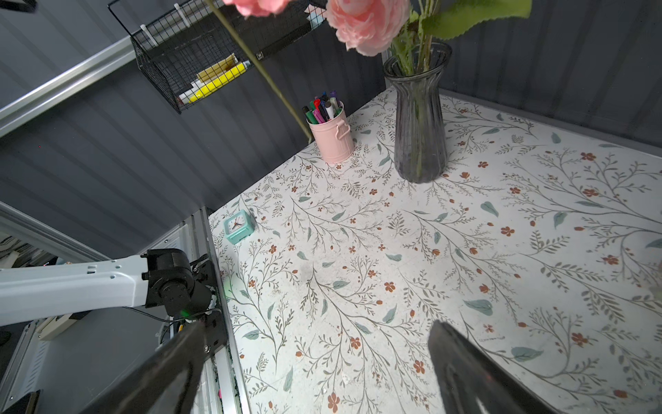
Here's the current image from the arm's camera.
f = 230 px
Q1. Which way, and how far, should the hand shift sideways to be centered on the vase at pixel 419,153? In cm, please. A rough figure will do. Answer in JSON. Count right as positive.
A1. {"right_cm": 18}

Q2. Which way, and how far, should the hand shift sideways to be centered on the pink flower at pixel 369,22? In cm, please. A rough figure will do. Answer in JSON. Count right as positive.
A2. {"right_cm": 4}

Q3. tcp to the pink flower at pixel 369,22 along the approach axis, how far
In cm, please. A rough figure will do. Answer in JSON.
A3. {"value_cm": 18}

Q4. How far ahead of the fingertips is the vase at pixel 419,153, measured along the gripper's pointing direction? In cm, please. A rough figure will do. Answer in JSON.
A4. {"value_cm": 36}

